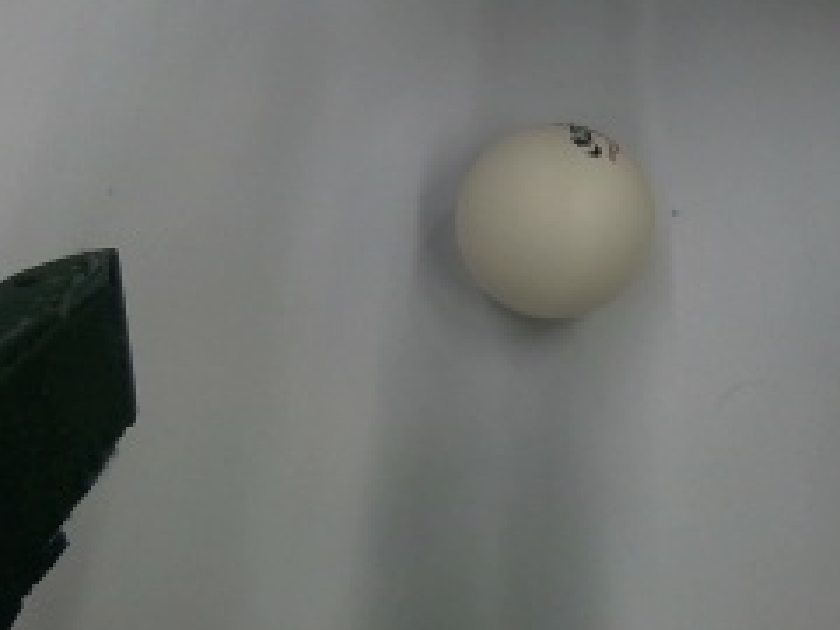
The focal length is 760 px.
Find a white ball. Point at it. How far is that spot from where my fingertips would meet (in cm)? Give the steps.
Where the fingertips would meet: at (499, 278), depth ≈ 11.4 cm
White ball: at (554, 218), depth ≈ 14.2 cm
Ahead = object depth − fingertip depth = 14.2 − 11.4 = 2.8 cm
Right of the fingertips ≈ 1.3 cm
Down from the fingertips ≈ -0.9 cm
Distance = √(ahead² + right² + down²) = √(2.8² + 1.3² + (-0.9)²) = 3.2 cm
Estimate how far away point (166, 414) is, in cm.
16.6
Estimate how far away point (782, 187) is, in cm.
18.3
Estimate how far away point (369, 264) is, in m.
0.179
